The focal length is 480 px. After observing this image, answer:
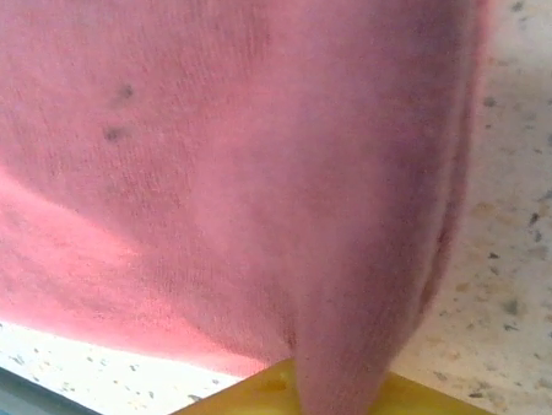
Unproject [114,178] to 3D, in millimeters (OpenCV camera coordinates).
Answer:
(-30, -5, 93)

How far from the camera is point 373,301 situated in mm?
78

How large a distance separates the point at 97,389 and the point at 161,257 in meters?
0.088

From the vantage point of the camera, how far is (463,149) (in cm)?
6.4

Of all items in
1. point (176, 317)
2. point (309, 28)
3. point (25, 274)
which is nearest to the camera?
point (309, 28)

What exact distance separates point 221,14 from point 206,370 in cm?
8.6

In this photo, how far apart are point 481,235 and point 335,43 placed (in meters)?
0.035

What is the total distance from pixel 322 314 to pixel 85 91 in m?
0.057

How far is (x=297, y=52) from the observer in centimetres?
6.7

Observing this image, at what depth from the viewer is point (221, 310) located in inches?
3.93

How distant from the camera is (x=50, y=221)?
0.374ft

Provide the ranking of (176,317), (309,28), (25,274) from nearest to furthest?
(309,28), (176,317), (25,274)

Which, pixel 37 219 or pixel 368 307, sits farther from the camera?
pixel 37 219

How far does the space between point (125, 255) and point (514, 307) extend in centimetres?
7.8

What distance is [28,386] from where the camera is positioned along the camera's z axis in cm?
19.8

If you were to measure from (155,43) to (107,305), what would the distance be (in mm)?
68

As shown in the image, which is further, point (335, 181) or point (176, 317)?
point (176, 317)

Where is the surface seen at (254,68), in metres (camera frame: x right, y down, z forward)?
(-0.003, -0.021, 0.072)

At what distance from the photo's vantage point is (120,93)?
0.084 metres

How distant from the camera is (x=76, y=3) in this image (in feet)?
0.263

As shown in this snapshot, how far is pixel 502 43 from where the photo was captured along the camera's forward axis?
0.184 feet

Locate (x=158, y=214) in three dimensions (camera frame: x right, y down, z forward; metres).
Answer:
(-0.022, 0.001, 0.093)
